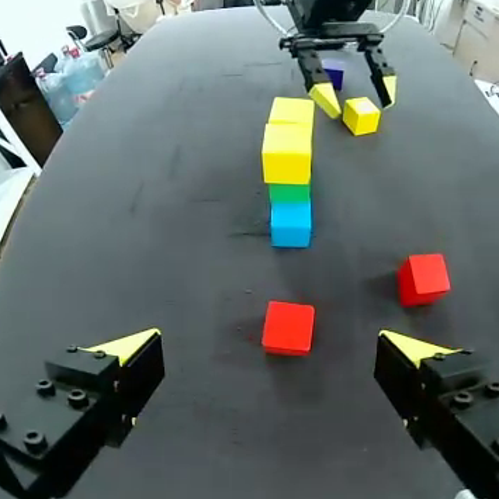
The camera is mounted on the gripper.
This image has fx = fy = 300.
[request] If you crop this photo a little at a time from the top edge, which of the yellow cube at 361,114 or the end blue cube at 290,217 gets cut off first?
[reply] the yellow cube
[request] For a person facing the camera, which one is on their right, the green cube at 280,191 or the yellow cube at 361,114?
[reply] the green cube
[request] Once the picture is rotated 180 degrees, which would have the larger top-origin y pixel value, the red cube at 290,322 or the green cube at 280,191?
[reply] the green cube
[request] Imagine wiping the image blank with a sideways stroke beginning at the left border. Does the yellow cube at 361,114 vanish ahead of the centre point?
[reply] no
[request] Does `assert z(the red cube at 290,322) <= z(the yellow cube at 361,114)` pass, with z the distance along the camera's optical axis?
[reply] yes
